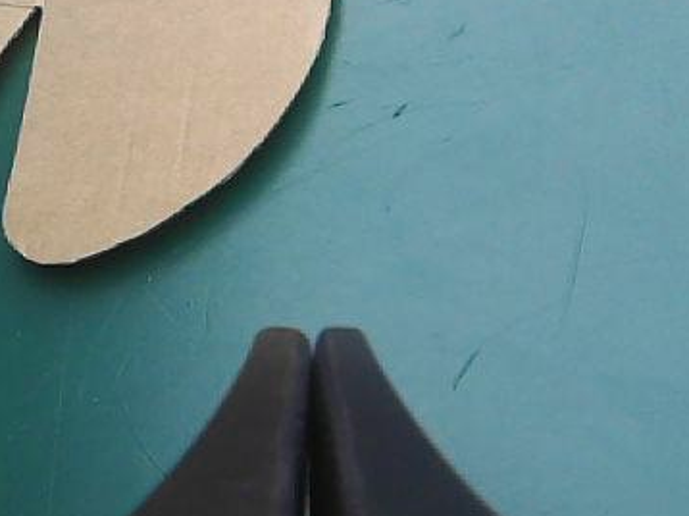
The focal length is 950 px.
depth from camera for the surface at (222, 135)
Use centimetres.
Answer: 28.3 centimetres.
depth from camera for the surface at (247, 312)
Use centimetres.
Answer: 26.5 centimetres.
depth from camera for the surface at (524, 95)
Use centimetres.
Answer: 28.1 centimetres.
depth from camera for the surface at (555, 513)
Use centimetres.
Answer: 24.0 centimetres.
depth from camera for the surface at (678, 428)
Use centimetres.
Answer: 24.5 centimetres.
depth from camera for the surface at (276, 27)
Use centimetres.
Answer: 29.5 centimetres.
